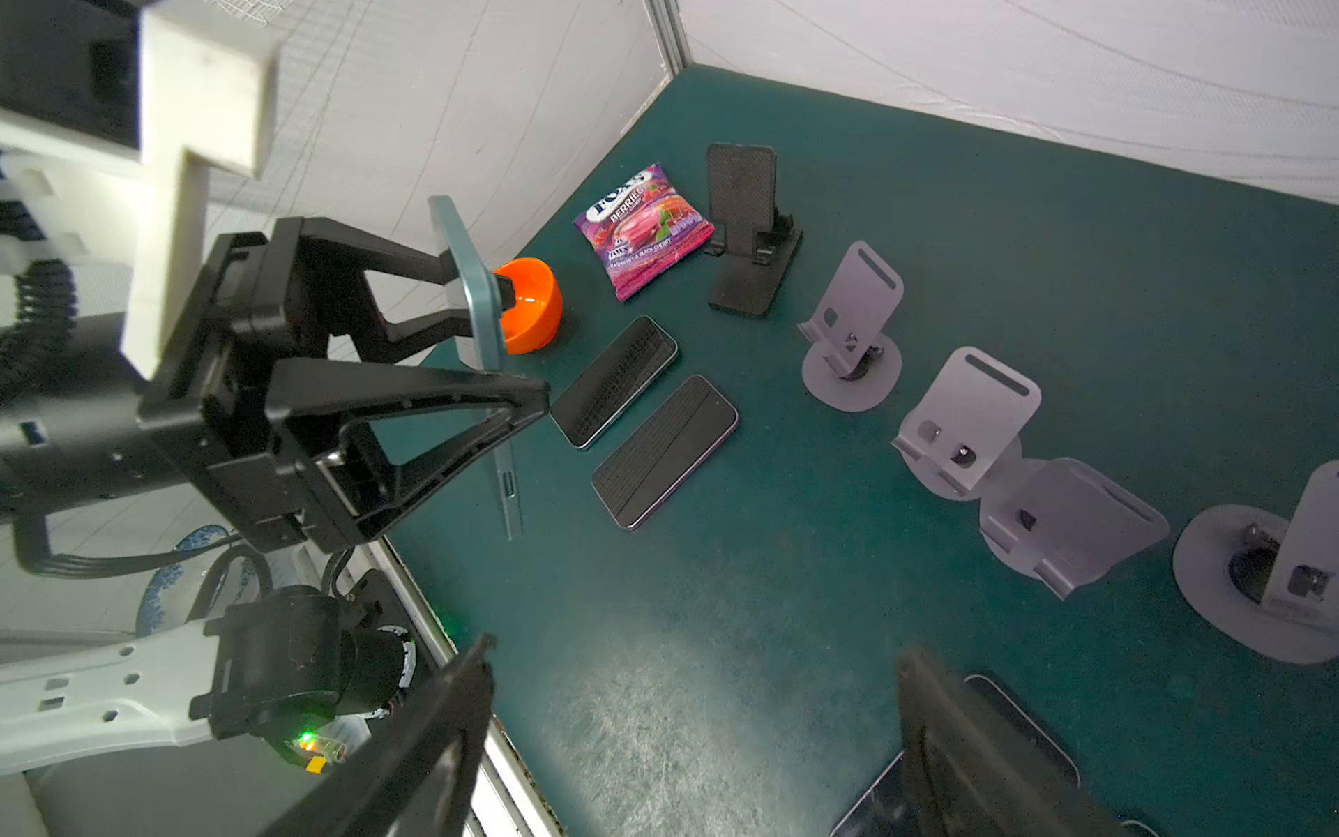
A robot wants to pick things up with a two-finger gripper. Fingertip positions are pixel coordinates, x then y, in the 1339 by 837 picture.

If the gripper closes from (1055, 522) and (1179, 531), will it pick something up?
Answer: No

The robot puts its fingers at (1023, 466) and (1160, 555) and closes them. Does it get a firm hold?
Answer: Yes

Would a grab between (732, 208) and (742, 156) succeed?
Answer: Yes

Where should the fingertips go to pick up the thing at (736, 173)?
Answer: [[704, 179], [789, 180]]

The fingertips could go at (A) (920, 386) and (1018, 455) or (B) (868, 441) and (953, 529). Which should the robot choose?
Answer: A

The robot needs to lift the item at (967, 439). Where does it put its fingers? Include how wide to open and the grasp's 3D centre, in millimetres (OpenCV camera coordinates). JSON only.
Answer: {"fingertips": [[921, 375], [1025, 458]], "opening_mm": 82, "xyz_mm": [191, 7, 325]}

